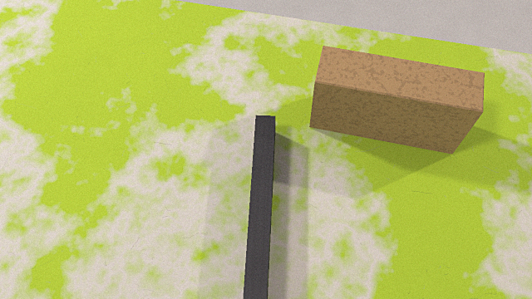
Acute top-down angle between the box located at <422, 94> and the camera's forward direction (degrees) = 74 deg
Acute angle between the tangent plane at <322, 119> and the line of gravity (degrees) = 0 deg
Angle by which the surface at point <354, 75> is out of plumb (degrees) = 90 deg
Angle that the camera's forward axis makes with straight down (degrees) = 27 deg
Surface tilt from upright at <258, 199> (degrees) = 90 deg
